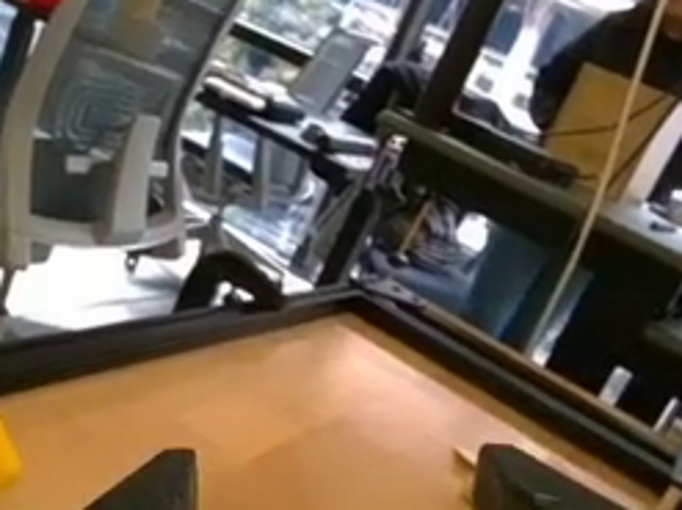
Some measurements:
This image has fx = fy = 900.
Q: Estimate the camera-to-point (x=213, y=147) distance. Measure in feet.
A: 9.9 feet.
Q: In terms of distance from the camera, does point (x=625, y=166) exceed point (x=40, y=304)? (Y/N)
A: N.
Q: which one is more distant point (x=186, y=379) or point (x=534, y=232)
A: Point (x=534, y=232).
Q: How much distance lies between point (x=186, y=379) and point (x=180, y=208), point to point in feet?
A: 4.7 feet.
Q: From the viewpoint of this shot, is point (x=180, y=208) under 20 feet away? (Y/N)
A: Y.
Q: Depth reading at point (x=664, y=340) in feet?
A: 3.4 feet.
